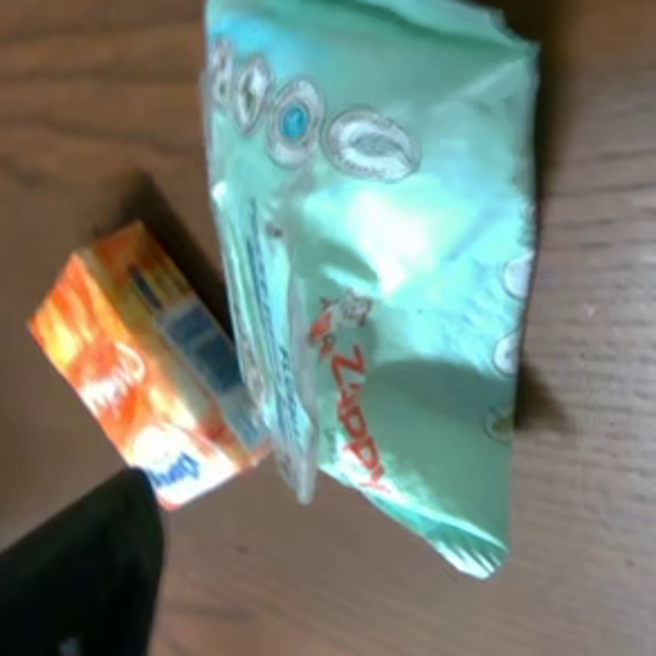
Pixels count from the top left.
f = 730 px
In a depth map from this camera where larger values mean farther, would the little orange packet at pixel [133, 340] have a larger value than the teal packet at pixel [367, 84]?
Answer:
yes
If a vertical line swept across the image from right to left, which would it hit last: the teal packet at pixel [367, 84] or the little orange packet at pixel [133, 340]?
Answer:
the little orange packet
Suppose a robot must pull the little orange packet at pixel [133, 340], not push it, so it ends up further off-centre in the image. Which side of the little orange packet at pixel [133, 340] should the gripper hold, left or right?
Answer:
left
